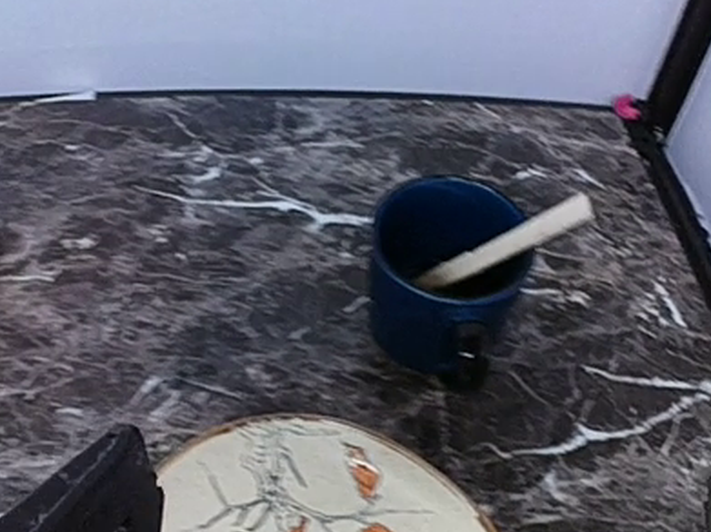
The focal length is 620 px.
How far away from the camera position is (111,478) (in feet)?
0.238

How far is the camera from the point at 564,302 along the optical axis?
15.76 inches

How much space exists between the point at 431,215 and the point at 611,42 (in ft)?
1.043

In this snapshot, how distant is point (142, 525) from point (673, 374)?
37.5 cm

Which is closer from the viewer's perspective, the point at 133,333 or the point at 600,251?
the point at 133,333

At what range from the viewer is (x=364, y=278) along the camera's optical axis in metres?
0.407

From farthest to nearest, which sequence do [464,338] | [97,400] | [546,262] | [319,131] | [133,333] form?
[319,131] > [546,262] > [133,333] > [97,400] > [464,338]

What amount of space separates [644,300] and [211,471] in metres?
0.304

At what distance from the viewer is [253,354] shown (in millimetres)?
368

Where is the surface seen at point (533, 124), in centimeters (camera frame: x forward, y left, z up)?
(51.3, -15.3, 12.2)

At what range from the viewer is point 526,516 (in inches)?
12.32

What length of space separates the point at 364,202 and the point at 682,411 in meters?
0.262

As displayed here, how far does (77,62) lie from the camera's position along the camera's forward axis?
515 millimetres

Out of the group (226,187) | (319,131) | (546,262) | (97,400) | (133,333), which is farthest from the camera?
(319,131)

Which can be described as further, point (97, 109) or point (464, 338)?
point (97, 109)

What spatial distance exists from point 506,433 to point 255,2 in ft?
1.265

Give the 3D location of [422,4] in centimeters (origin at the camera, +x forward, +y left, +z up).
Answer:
(49.4, -5.5, 22.2)

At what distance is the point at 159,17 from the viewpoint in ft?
1.598

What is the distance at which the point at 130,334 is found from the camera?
370mm

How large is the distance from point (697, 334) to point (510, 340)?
140mm

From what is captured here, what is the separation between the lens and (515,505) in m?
0.317

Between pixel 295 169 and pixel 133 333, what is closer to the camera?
pixel 133 333

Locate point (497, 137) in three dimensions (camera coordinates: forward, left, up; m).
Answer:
(0.499, -0.117, 0.107)
